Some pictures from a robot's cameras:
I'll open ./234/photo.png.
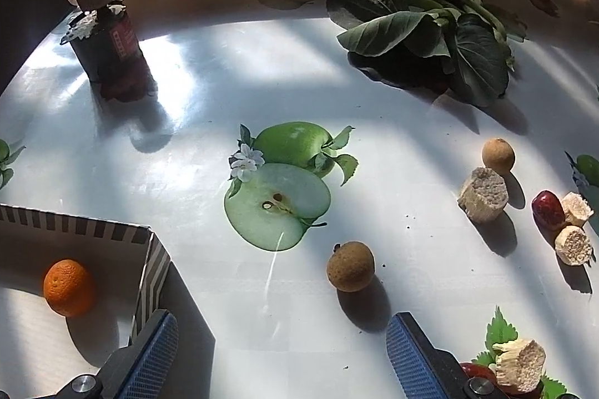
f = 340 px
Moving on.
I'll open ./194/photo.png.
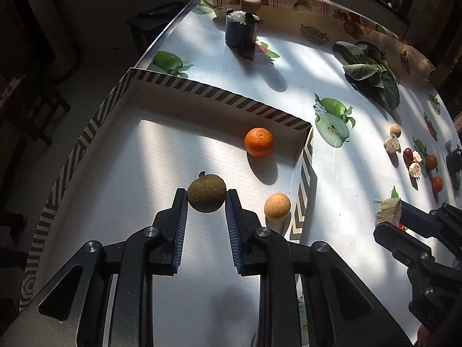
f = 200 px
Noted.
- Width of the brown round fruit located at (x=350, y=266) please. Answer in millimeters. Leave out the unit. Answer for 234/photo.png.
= 24
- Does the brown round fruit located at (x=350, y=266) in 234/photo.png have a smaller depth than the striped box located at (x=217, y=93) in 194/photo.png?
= Yes
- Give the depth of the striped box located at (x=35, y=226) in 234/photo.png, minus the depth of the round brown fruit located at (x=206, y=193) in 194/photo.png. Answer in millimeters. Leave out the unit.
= 50
